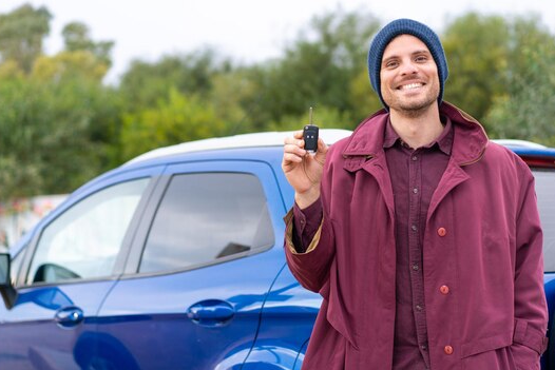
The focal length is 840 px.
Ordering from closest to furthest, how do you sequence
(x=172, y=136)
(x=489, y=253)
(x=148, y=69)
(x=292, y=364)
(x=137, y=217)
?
(x=489, y=253), (x=292, y=364), (x=137, y=217), (x=172, y=136), (x=148, y=69)

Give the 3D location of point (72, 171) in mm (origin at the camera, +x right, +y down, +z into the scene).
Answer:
(-5235, -350, 21594)

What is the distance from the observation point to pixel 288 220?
8.12 ft

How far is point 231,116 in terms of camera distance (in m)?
34.0

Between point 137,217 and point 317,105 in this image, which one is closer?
point 317,105

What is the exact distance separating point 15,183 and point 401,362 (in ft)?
55.9

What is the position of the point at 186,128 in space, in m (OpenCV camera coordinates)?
(-2.98, -1.86, 27.61)

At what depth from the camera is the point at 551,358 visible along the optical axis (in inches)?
102

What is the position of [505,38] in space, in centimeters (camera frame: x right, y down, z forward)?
(1071, -688, 3951)

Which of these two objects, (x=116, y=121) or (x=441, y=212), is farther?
(x=116, y=121)

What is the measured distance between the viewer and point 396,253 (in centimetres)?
236

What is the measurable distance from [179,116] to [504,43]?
61.2 feet

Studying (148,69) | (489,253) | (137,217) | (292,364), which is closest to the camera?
(489,253)

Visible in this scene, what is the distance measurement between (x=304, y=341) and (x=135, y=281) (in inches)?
43.2

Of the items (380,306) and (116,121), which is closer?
(380,306)

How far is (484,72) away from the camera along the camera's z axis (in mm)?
36307

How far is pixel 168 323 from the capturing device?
345 cm

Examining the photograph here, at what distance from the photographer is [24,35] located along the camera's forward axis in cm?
6601

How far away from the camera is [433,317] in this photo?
2267 millimetres

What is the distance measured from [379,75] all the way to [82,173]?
19.9m

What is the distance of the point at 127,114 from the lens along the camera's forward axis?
1072 inches

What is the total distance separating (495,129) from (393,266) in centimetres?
1005

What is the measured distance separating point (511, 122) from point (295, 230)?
952 centimetres
